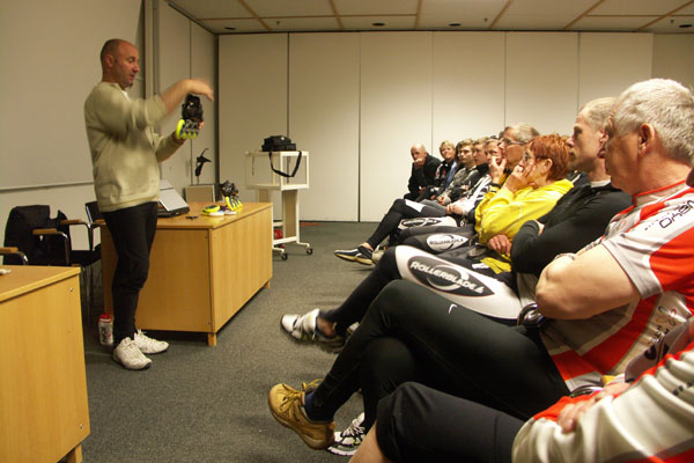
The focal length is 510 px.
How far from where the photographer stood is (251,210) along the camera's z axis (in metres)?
3.33

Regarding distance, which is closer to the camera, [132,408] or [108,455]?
[108,455]

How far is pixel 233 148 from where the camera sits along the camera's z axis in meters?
7.74

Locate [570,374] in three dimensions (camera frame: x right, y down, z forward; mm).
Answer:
(475, 303, 1084)

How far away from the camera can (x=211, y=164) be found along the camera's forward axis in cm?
758

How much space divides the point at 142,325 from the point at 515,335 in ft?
6.68

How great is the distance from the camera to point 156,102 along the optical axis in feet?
7.21

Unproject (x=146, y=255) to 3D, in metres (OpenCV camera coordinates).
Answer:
(-0.92, 0.11, 2.35)

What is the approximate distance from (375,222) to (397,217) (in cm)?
365

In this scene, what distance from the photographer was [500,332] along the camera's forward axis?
115cm

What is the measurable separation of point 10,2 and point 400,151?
203 inches

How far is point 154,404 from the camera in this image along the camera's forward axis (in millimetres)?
1958

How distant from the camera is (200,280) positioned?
2.53 m

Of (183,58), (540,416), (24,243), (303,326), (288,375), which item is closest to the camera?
(540,416)

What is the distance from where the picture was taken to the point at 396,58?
24.4ft

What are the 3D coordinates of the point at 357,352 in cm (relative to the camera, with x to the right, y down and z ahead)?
(3, 31, 131)

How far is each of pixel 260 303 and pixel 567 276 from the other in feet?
8.37

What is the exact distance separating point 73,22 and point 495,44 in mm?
5498

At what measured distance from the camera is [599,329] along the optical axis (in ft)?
3.53

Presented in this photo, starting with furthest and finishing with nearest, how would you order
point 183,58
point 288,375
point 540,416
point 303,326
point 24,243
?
point 183,58 → point 24,243 → point 288,375 → point 303,326 → point 540,416

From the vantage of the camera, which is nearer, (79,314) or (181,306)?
(79,314)

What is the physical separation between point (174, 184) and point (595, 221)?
574 cm
